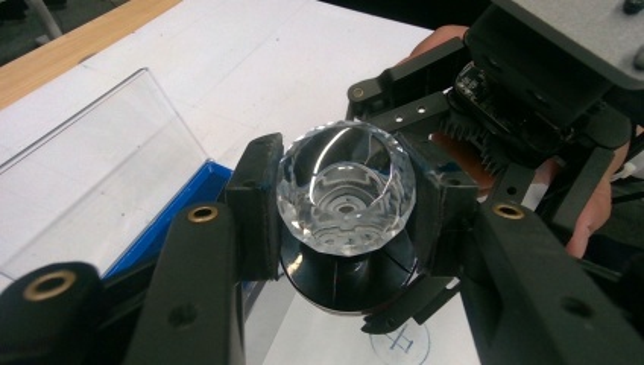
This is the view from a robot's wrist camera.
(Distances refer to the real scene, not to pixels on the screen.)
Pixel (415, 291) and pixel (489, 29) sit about 3.6 in from each other.
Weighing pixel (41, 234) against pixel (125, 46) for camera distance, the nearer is pixel (41, 234).
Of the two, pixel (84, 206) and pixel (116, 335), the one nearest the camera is pixel (116, 335).
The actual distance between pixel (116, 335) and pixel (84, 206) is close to 9.6 in.
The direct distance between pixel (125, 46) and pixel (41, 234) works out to 9.9 in.
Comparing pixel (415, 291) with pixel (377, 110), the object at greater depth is pixel (377, 110).
